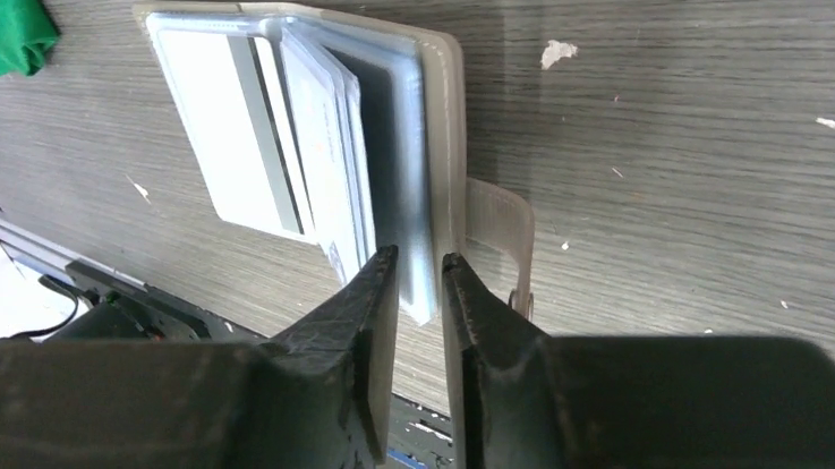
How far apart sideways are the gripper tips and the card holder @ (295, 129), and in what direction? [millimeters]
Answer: left: 45 mm
